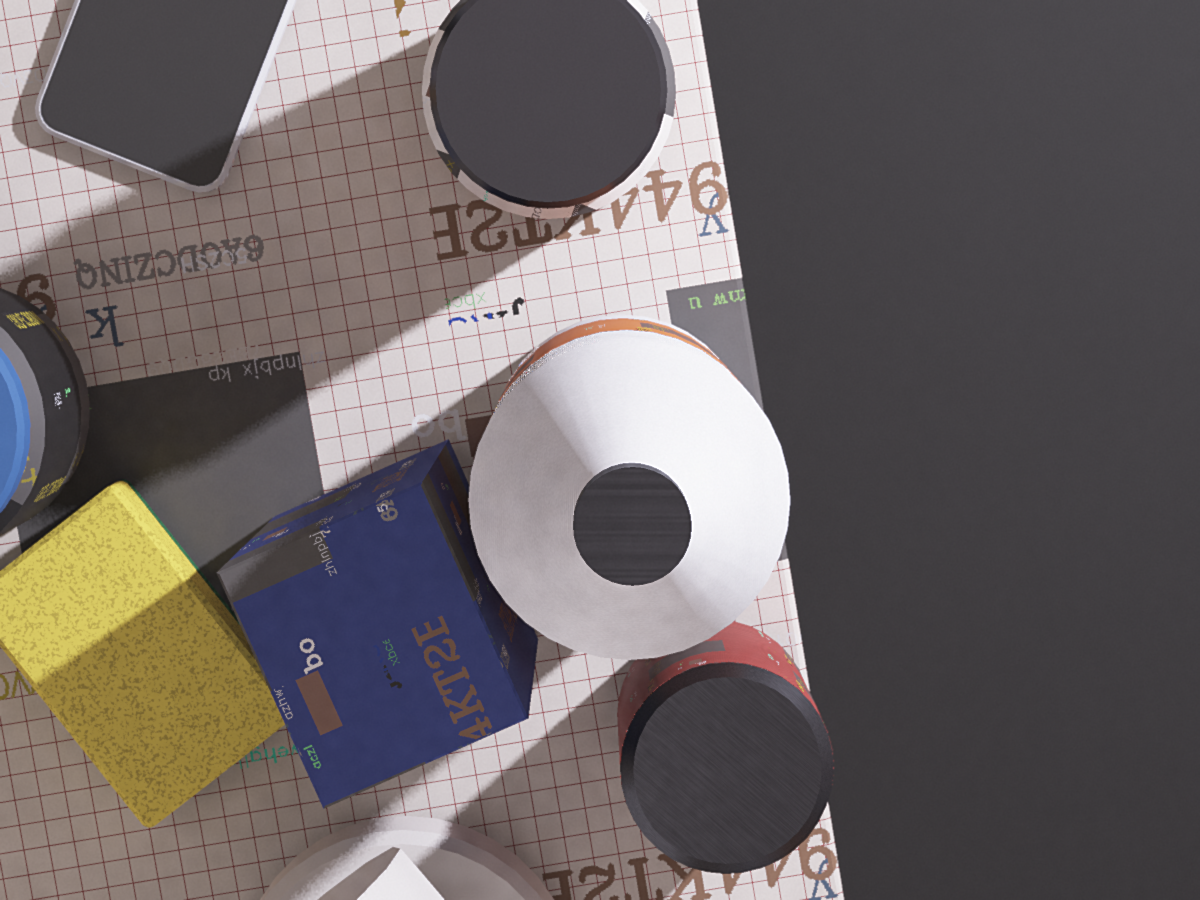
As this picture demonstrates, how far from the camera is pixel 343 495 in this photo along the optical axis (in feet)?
3.66

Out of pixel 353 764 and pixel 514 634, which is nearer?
pixel 353 764

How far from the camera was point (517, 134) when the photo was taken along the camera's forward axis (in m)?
1.04

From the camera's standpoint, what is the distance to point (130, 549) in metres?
1.15

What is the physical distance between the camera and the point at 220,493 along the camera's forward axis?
118.2 cm

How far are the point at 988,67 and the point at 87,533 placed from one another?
3.228 ft

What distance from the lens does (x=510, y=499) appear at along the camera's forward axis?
0.93 m

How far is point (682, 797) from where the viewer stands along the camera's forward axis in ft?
3.50

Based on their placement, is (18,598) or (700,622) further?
(18,598)

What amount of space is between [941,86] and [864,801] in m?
0.42

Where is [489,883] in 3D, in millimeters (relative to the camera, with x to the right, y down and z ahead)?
(-37, 145, 1156)

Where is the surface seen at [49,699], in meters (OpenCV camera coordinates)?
(-0.184, 0.083, 1.156)

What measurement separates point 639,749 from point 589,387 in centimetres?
17.6

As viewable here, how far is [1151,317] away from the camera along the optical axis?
202.7 cm

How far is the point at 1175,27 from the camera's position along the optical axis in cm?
201.5

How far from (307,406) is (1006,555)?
0.92 m

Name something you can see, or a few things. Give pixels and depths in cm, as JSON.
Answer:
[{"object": "box", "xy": [381, 626], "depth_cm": 99.7}, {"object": "bottle", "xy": [627, 490], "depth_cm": 87.0}]

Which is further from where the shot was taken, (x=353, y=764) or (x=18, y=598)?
(x=18, y=598)
